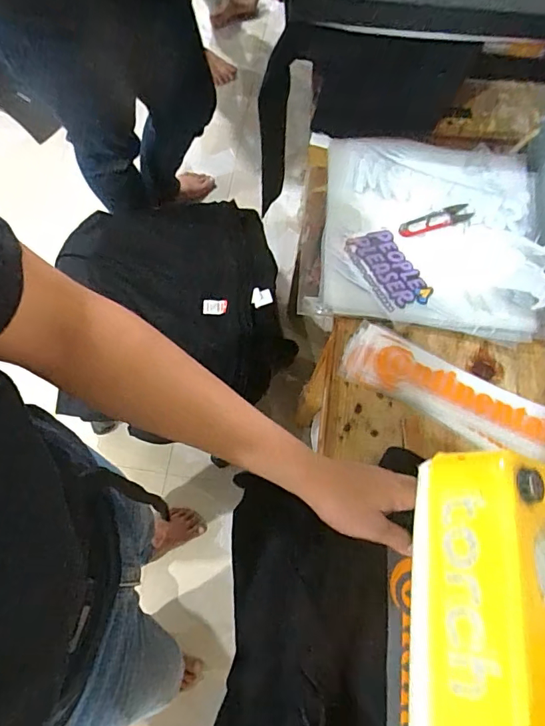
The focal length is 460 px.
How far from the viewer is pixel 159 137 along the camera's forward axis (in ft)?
3.989

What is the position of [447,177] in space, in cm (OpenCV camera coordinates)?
(26.5, -28.1, 71.7)

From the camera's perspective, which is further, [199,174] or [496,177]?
[199,174]

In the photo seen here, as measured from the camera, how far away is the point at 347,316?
632 mm

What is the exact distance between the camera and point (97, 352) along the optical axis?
324 millimetres

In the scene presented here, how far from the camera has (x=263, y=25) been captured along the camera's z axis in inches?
73.43

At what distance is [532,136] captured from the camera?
749 mm

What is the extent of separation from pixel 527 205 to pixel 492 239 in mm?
92

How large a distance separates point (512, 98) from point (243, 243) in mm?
577

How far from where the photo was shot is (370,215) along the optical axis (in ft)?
2.231

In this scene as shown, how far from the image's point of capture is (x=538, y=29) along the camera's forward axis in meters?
0.649

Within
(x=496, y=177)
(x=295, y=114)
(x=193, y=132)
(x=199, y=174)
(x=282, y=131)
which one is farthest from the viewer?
(x=199, y=174)

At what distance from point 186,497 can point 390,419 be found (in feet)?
2.778

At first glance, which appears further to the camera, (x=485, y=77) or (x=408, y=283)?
(x=485, y=77)

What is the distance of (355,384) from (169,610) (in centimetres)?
93.8

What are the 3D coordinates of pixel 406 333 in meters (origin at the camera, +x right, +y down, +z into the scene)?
(0.182, -0.040, 0.633)

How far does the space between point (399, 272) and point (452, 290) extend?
0.074 m

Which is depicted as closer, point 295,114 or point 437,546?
point 437,546

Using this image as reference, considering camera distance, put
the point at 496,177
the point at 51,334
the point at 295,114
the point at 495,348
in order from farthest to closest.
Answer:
the point at 295,114
the point at 496,177
the point at 495,348
the point at 51,334

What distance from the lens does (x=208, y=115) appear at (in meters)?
1.163

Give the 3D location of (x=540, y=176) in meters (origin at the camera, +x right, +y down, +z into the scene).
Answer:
(0.398, -0.276, 0.705)

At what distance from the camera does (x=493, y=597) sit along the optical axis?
162 mm

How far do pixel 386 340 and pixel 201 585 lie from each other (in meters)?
0.920
